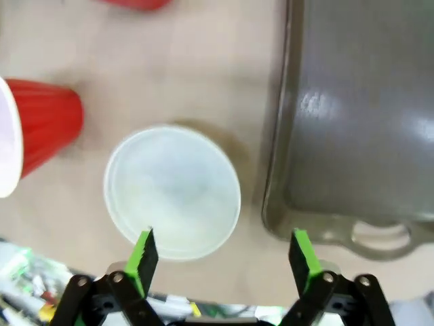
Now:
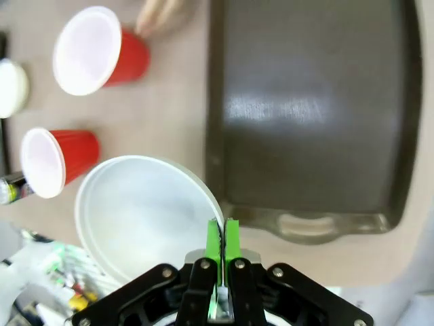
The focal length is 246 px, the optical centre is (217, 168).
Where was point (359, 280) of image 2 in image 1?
[405, 291]
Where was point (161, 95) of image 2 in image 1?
[198, 34]
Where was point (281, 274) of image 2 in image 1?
on the gripper
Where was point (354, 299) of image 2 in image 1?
hidden
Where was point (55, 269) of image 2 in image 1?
[22, 274]
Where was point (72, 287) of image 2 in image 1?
[42, 296]
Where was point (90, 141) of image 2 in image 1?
[70, 104]
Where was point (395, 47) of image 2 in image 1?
out of view
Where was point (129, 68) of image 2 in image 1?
out of view
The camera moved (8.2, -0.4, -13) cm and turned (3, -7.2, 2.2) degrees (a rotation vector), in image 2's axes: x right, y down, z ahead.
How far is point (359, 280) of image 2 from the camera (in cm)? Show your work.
In image 1: (405, 291)
Lens distortion: too large to triangulate
Depth by eye ≈ 34.2 cm
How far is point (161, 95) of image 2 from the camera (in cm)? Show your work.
In image 1: (198, 34)
Lens distortion: too large to triangulate
Depth by eye ≈ 32.8 cm
